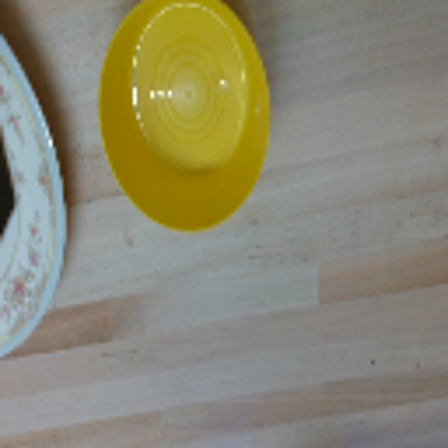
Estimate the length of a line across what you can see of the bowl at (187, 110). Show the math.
Real span ≈ 11.7 cm
Opposite edges: (99, 115), (267, 115)
Span in the image = 267 − 99 = 168 px
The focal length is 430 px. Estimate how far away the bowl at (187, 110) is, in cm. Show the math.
Distance from the camera = focal length × real span ÷ span in the image = 430 × 11.7 ÷ 168 = 29.9 cm
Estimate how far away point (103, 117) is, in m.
0.295
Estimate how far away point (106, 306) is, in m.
0.394
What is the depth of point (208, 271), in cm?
38.1
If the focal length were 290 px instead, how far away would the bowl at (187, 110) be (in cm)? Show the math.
Distance from the camera = focal length × real span ÷ span in the image = 290 × 11.7 ÷ 168 = 20.2 cm
